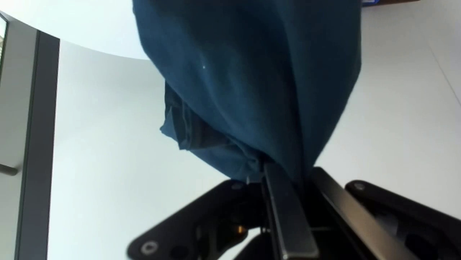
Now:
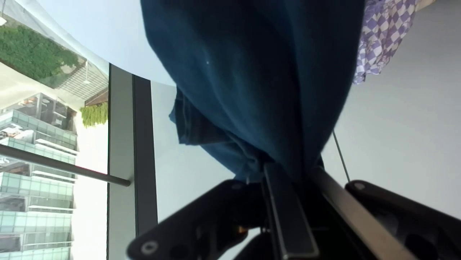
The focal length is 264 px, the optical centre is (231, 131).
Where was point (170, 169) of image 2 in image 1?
[73, 157]
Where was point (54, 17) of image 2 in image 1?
out of view
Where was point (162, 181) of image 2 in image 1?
[61, 171]
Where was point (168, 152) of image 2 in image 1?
[73, 137]
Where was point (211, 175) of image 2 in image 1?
[124, 166]
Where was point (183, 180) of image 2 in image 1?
[88, 170]
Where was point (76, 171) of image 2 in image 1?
out of view
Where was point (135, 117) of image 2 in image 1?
[35, 91]
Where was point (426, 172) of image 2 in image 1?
[349, 169]
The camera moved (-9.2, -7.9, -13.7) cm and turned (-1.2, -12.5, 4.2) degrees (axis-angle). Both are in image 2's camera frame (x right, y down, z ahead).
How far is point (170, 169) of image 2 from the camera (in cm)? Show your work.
Match in image 1: (73, 157)
Lens distortion: small
With the camera's turn undone = (73, 157) rotated by (1.2, 12.5, -4.2) degrees = (145, 158)
Shift in x = 145 − 170 = -25 px
Pixels from centre = 145 − 231 = -86 px
Depth = (focal length × move right − pixels from centre × move ahead) ÷ shift = (264 × (-9.2) − (-86) × (-13.7)) ÷ (-25) = (-2428.8 − 1178.2) ÷ (-25) = -3607 ÷ (-25) = 144.3 cm
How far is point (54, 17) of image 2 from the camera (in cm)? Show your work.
Match in image 1: out of view, so can't triangulate
Depth by eye ≈ 64.6 cm
